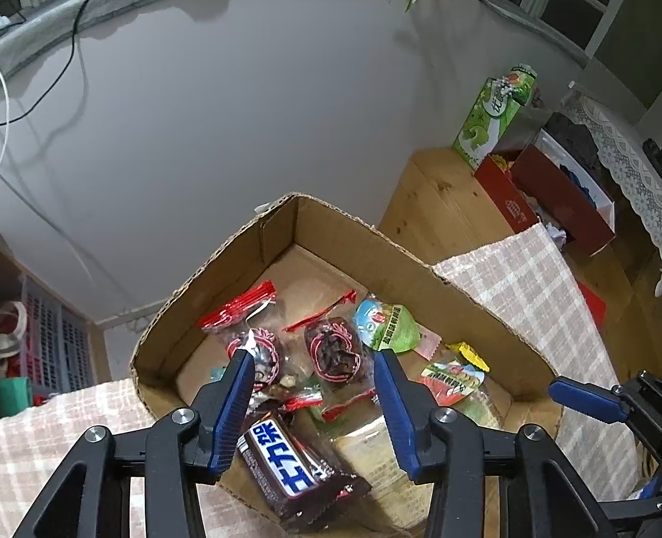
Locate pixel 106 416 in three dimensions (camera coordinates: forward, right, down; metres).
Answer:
(0.163, -0.164, 0.108)

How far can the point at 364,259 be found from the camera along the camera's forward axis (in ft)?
0.72

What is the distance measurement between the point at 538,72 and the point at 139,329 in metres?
1.41

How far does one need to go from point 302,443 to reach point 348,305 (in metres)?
0.10

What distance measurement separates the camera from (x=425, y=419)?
0.249ft

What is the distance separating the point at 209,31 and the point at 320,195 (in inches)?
18.82

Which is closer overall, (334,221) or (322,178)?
(334,221)

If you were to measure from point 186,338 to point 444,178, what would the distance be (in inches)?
27.25

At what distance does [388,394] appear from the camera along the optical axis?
0.305 ft

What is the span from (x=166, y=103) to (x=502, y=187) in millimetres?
713

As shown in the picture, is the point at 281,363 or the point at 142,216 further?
the point at 142,216

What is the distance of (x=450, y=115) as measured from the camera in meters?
0.65

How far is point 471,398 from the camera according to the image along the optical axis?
0.581 feet

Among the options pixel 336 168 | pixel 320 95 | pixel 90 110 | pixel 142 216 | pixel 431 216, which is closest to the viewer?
pixel 90 110

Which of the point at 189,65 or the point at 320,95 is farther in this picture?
the point at 320,95

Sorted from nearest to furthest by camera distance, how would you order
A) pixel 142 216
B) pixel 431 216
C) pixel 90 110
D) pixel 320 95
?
pixel 90 110, pixel 320 95, pixel 142 216, pixel 431 216

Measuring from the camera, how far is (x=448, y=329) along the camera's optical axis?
21.7cm

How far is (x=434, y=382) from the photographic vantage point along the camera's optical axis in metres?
0.17

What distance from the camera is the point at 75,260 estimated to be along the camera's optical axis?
19.94 inches

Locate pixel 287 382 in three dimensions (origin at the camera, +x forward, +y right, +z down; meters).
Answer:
(0.174, -0.026, 0.067)

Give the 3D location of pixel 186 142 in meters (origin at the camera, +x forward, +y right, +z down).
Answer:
(0.439, -0.235, -0.211)

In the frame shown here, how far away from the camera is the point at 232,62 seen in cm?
35.5

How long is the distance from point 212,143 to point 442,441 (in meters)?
0.53
